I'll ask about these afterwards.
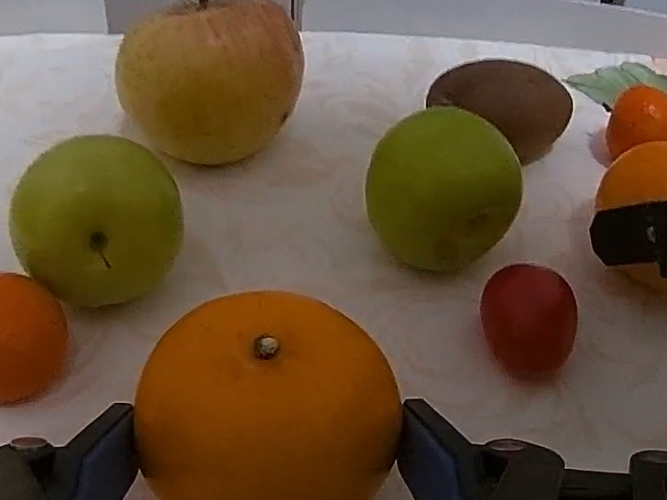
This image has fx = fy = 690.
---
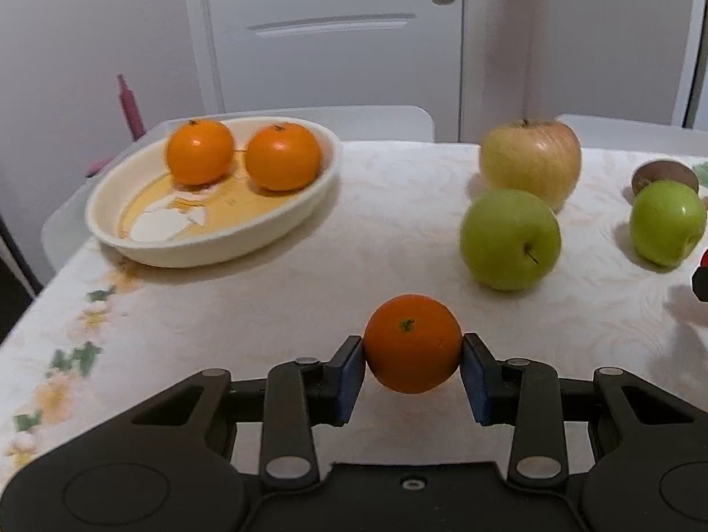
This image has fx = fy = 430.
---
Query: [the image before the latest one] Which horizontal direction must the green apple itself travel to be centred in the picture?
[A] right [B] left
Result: A
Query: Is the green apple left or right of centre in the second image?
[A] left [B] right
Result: B
